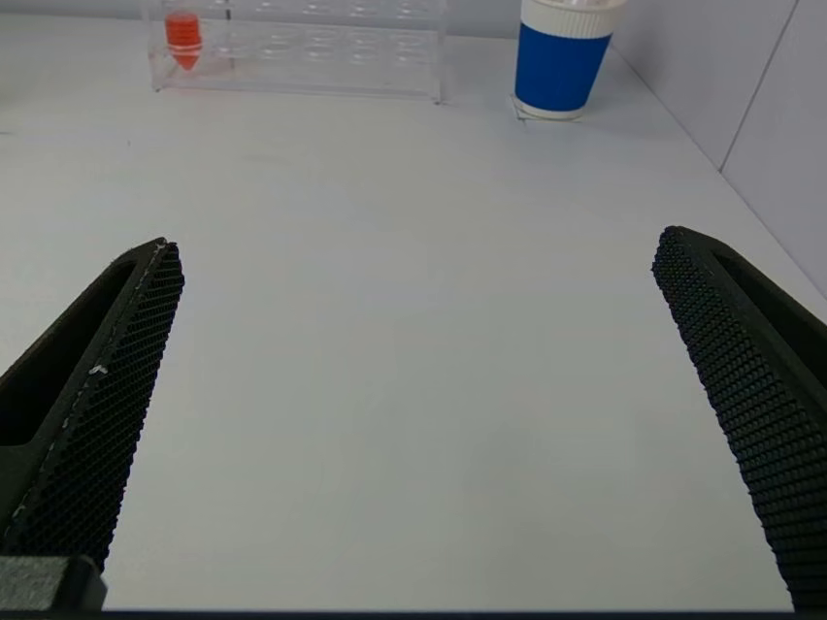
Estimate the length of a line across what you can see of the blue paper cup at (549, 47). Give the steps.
Actual size ≈ 6.3 cm
Edges: (519, 45), (604, 52)
Apparent size = √((604 − 519)² + (52 − 45)²) = 85 px
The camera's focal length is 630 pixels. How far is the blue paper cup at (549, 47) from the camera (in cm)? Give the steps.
Distance = focal length × actual size / apparent size = 630 × 6.3 / 85 = 46.7 cm
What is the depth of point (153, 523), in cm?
22.4
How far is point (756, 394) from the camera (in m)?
0.09
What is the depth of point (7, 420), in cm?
8.3
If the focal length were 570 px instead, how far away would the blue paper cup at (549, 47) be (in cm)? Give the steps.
Distance = focal length × actual size / apparent size = 570 × 6.3 / 85 = 42.2 cm
